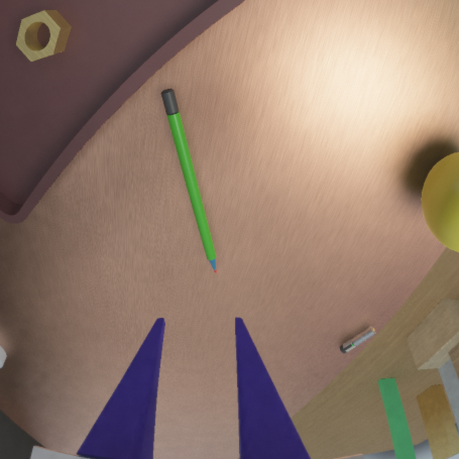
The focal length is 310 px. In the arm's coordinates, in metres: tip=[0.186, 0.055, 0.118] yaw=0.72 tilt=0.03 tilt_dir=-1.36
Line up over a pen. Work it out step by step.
Pen: at (189, 173)
Going straight down, the gripper lands at: (210, 183)
Error right in the picture ≈ -0.012 m
Error up in the picture ≈ 0.012 m
Picture right, in the arm's axes = (cos(yaw), sin(yaw)) = (cos(0.72), sin(0.72)) = (0.752, 0.659)
Picture up, in the arm's axes = (-sin(yaw), cos(yaw)) = (-0.659, 0.752)
Move = error right × picture right + error up × picture up = -0.012 × (0.752, 0.659) + 0.012 × (-0.659, 0.752) = (-0.017, 0.001) m
Target = tip + move = (0.186, 0.055) + (-0.017, 0.001) = (0.169, 0.056) m
Distance to move = √((-0.017)² + 0.001²) = 0.017 m
Lined up before moving (within 0.02 m)? 0.017 < 0.02, so yes
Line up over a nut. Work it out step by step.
Nut: at (31, 30)
Going straight down, the gripper lands at: (210, 183)
Error right in the picture ≈ -0.093 m
Error up in the picture ≈ 0.111 m
Picture right, in the arm's axes = (cos(yaw), sin(yaw)) = (cos(0.72), sin(0.72)) = (0.752, 0.659)
Picture up, in the arm's axes = (-sin(yaw), cos(yaw)) = (-0.659, 0.752)
Move = error right × picture right + error up × picture up = -0.093 × (0.752, 0.659) + 0.111 × (-0.659, 0.752) = (-0.143, 0.022) m
Target = tip + move = (0.186, 0.055) + (-0.143, 0.022) = (0.043, 0.077) m
Distance to move = √((-0.143)² + 0.022²) = 0.145 m
Lined up before moving (within 0.02 m)? 0.145 ≥ 0.02, so no
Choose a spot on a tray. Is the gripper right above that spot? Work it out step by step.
Tray: at (40, 102)
Going straight down, the gripper lands at: (210, 183)
Error right in the picture ≈ -0.101 m
Error up in the picture ≈ 0.066 m
Picture right, in the arm's axes = (cos(yaw), sin(yaw)) = (cos(0.72), sin(0.72)) = (0.752, 0.659)
Picture up, in the arm's axes = (-sin(yaw), cos(yaw)) = (-0.659, 0.752)
Move = error right × picture right + error up × picture up = -0.101 × (0.752, 0.659) + 0.066 × (-0.659, 0.752) = (-0.119, -0.017) m
Target = tip + move = (0.186, 0.055) + (-0.119, -0.017) = (0.067, 0.038) m
Distance to move = √((-0.119)² + (-0.017)²) = 0.120 m
Lined up (within 0.02 m)? 0.120 ≥ 0.02, so no
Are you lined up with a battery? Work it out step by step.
Battery: at (357, 339)
Going straight down, the gripper lands at: (210, 183)
Error right in the picture ≈ 0.148 m
Error up in the picture ≈ -0.179 m
Picture right, in the arm's axes = (cos(yaw), sin(yaw)) = (cos(0.72), sin(0.72)) = (0.752, 0.659)
Picture up, in the arm's axes = (-sin(yaw), cos(yaw)) = (-0.659, 0.752)
Move = error right × picture right + error up × picture up = 0.148 × (0.752, 0.659) + (-0.179) × (-0.659, 0.752) = (0.229, -0.037) m
Target = tip + move = (0.186, 0.055) + (0.229, -0.037) = (0.415, 0.018) m
Distance to move = √(0.229² + (-0.037)²) = 0.232 m
Lined up (within 0.02 m)? 0.232 ≥ 0.02, so no
